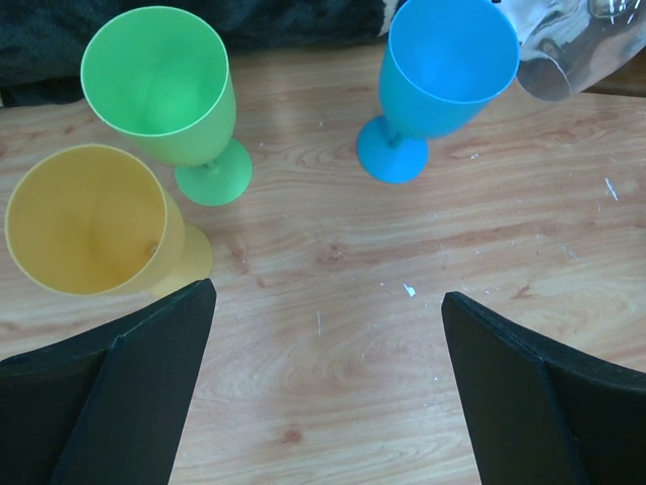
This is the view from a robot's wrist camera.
> Does a tool sliding straight from the green cup at (x=155, y=73) to the blue goblet at (x=451, y=56) move toward the image's right edge?
yes
> Putting the green cup at (x=155, y=73) into the spot the blue goblet at (x=451, y=56) currently occupies means moving it which way in the image, right or left?
right
